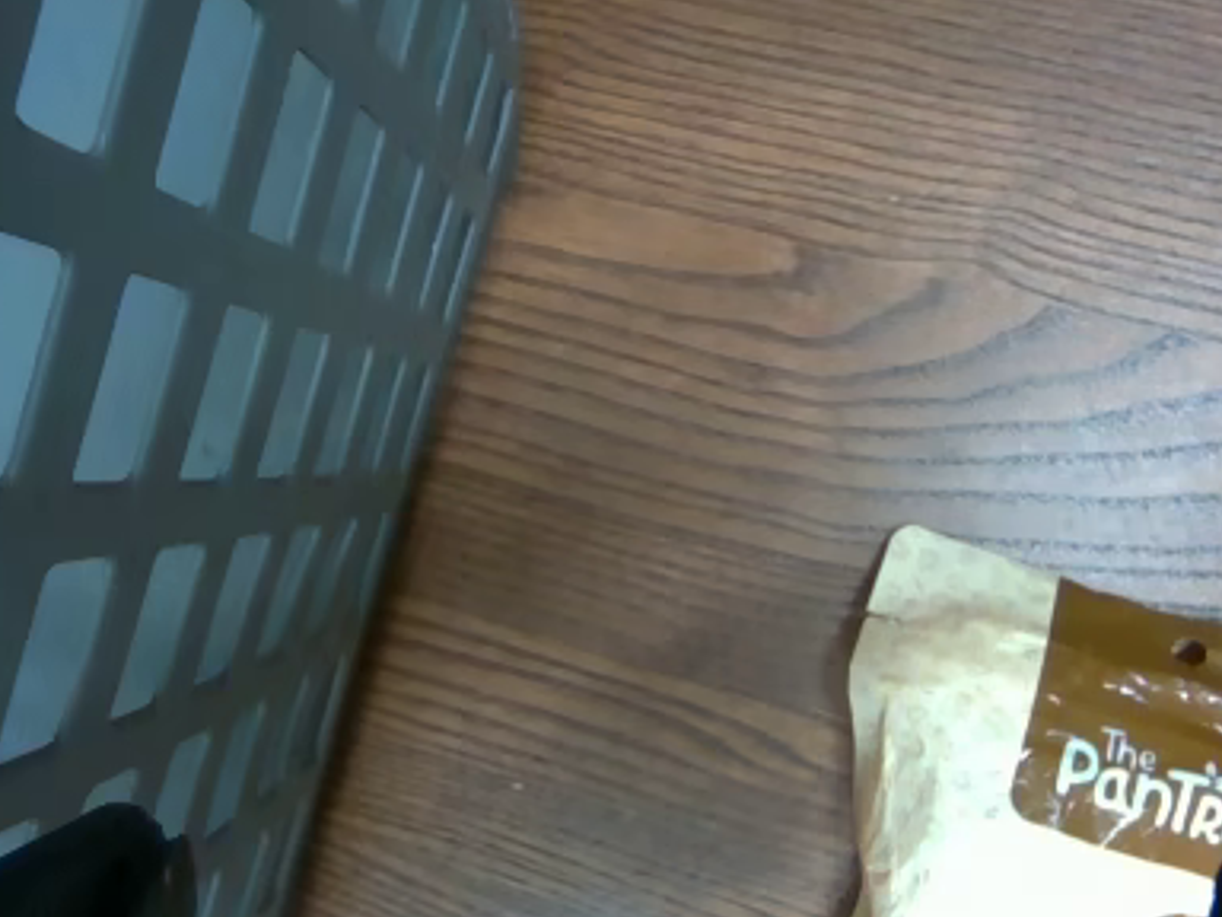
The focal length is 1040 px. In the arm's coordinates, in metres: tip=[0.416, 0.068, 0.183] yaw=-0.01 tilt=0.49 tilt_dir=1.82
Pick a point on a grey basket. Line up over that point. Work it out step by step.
Grey basket: pixel (81, 167)
Spot straight below the gripper: (761, 641)
Gap right in the picture: about -0.067 m
Gap up in the picture: about 0.071 m
Picture right, in the arm's axes = (cos(yaw), sin(yaw)) = (cos(-0.01), sin(-0.01)) = (1.000, -0.010)
Picture up, in the arm's axes = (-sin(yaw), cos(yaw)) = (0.010, 1.000)
Move = gap right * picture right + gap up * picture up = -0.067 * (1.000, -0.010) + 0.071 * (0.010, 1.000) = (-0.066, 0.072) m
New position = tip + move = (0.416, 0.068) + (-0.066, 0.072) = (0.350, 0.140) m
Length of the move = sqrt((-0.066)^2 + 0.072^2) = 0.098 m
Lined up before the move (within 0.02 m)? 0.098 >= 0.02, so no
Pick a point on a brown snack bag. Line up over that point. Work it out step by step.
Brown snack bag: pixel (1086, 724)
Spot straight below the gripper: (761, 641)
Gap right in the picture: about 0.077 m
Gap up in the picture: about -0.015 m
Picture right, in the arm's axes = (cos(yaw), sin(yaw)) = (cos(-0.01), sin(-0.01)) = (1.000, -0.010)
Picture up, in the arm's axes = (-sin(yaw), cos(yaw)) = (0.010, 1.000)
Move = gap right * picture right + gap up * picture up = 0.077 * (1.000, -0.010) + (-0.015) * (0.010, 1.000) = (0.077, -0.016) m
New position = tip + move = (0.416, 0.068) + (0.077, -0.016) = (0.493, 0.052) m
Length of the move = sqrt(0.077^2 + (-0.016)^2) = 0.079 m
Lined up before the move (within 0.02 m)? 0.079 >= 0.02, so no
